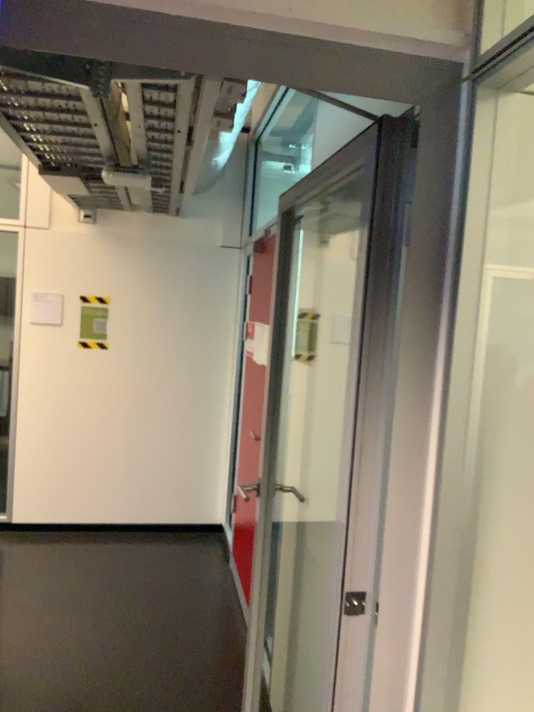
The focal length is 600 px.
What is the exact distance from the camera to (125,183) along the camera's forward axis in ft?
10.4

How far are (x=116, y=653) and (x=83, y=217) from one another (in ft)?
9.12

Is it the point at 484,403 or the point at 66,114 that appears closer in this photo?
the point at 484,403

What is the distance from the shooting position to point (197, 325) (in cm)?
438

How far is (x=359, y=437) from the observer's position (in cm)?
128

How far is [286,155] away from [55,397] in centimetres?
232

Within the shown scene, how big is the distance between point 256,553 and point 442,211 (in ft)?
5.37

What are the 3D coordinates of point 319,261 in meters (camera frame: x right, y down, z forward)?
(0.20, -0.32, 2.18)

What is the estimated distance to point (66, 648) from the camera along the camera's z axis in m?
2.85

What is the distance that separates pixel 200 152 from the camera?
7.99 feet

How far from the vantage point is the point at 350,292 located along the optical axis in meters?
1.98

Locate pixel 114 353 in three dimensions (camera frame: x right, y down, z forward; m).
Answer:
(-1.09, 0.04, 4.29)

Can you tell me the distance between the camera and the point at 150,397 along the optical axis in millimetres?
4359

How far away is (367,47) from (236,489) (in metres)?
3.13

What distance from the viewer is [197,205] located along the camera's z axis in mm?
4383

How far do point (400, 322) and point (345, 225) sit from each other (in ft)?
3.15

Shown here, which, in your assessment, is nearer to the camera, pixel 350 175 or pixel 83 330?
pixel 350 175

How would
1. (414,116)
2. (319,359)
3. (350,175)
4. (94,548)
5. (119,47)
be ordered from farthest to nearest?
1. (94,548)
2. (319,359)
3. (350,175)
4. (414,116)
5. (119,47)

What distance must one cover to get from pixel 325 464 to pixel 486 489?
0.76 m

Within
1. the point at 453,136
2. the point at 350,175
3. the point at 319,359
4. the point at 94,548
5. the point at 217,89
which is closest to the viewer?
the point at 453,136

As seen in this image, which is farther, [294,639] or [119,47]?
[294,639]

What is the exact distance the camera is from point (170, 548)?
4.13 metres

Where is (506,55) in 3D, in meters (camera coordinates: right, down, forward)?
(0.42, -0.52, 1.05)
